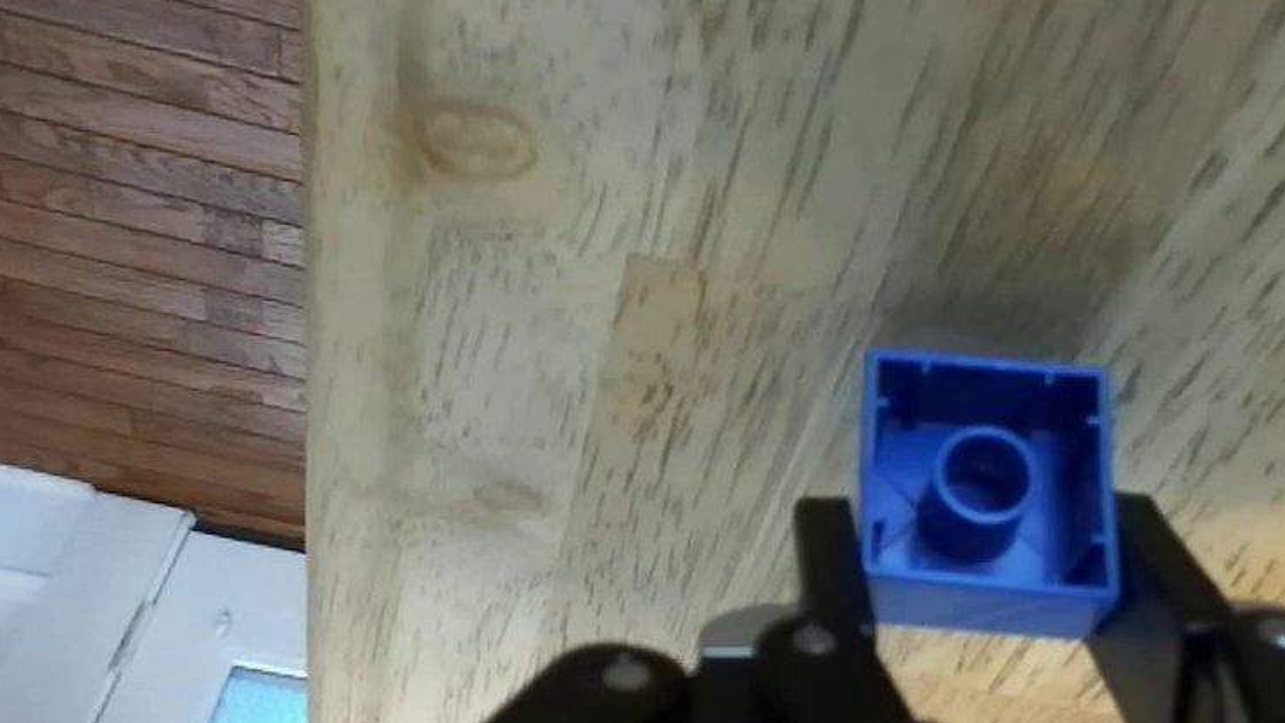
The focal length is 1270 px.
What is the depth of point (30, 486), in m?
1.750
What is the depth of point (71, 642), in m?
1.604
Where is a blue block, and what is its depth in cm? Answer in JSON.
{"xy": [990, 492], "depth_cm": 16.1}
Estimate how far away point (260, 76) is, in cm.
125.8
